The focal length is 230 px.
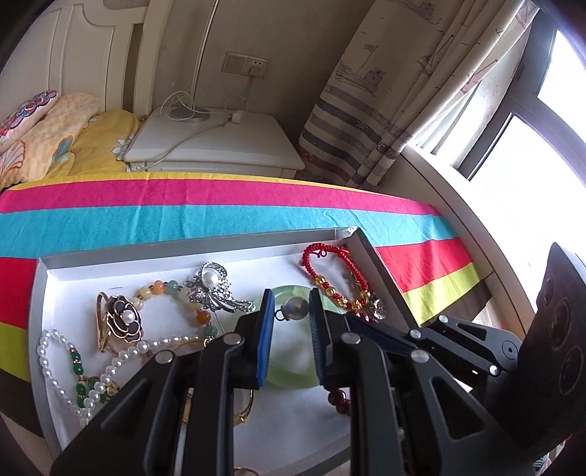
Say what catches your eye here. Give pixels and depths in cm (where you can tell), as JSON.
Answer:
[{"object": "curtain", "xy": [385, 110], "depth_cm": 57.6}, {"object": "white nightstand", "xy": [220, 143], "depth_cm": 58.6}, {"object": "shallow white tray", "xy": [183, 249], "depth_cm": 15.1}, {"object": "jade bangle", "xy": [289, 374]}, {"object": "grey pearl pendant", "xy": [297, 308], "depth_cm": 11.6}, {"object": "red cord bracelet", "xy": [330, 256]}]

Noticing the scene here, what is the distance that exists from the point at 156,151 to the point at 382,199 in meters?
0.544

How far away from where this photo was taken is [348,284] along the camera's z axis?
0.209 metres

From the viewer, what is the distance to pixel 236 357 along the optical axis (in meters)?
0.074

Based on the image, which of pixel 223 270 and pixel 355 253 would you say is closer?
pixel 223 270

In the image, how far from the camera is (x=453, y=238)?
1.273ft

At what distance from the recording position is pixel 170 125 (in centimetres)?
58.0

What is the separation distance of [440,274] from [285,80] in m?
0.898

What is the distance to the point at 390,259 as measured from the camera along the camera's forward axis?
0.863ft

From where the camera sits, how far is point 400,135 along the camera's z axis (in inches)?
18.74

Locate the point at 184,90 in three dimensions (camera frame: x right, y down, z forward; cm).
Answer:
(-40.9, -57.1, 65.1)

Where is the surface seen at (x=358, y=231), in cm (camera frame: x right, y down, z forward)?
(6.7, -1.0, 22.3)

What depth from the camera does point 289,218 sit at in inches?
9.74

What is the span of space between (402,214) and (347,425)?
334 millimetres

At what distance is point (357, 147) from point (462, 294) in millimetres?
565

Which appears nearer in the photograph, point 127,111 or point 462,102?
point 462,102

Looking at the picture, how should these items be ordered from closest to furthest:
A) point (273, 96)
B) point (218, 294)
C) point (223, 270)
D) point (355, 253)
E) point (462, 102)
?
point (218, 294) < point (223, 270) < point (355, 253) < point (462, 102) < point (273, 96)

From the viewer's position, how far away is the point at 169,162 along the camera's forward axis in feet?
1.634
